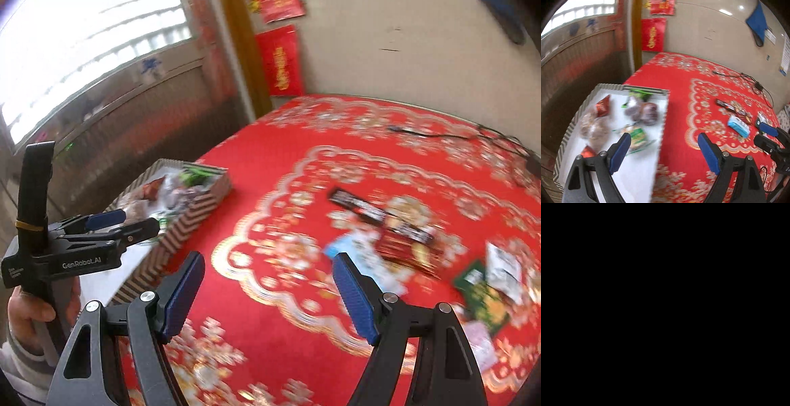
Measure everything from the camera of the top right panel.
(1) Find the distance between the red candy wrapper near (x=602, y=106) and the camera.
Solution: About 19.5 centimeters from the camera.
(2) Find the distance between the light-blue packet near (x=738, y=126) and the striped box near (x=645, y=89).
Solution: Estimated: 27.1 centimeters.
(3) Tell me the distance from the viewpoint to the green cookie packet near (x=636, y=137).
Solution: It's about 16.3 centimeters away.
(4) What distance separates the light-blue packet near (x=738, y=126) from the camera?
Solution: The depth is 19.5 centimeters.
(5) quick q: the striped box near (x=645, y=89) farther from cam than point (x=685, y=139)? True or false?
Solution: True.
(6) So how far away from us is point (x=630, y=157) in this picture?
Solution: Roughly 15.7 centimeters from the viewpoint.
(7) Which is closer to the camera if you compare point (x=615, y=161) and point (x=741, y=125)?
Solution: Should be point (x=615, y=161).
